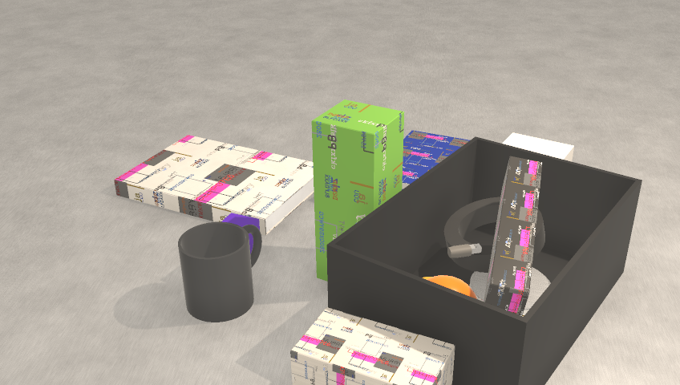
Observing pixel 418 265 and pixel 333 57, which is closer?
pixel 418 265

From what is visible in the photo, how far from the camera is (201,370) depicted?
0.726 meters

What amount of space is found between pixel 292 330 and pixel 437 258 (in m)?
0.209

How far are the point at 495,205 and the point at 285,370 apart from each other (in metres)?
0.309

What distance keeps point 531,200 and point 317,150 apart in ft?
0.742

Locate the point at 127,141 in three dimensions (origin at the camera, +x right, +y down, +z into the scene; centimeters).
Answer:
(-34.1, -8.2, 120.0)

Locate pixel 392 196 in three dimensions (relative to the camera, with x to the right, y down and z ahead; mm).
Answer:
(57, 4, 810)

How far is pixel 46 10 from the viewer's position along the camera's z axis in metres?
1.927

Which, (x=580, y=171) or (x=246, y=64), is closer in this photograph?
(x=580, y=171)

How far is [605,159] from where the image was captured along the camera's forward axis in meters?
1.123

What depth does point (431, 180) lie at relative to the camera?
2.732ft

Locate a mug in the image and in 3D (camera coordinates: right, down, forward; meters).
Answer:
[219, 277], at (-0.124, 0.087, 0.764)

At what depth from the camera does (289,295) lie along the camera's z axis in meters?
0.831

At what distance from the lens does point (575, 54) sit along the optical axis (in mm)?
1561

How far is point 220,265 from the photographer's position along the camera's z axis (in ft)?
2.487

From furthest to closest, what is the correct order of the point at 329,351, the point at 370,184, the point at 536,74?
the point at 536,74 → the point at 370,184 → the point at 329,351

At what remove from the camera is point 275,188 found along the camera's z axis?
39.48 inches

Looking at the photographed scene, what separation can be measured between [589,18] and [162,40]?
1.012 metres
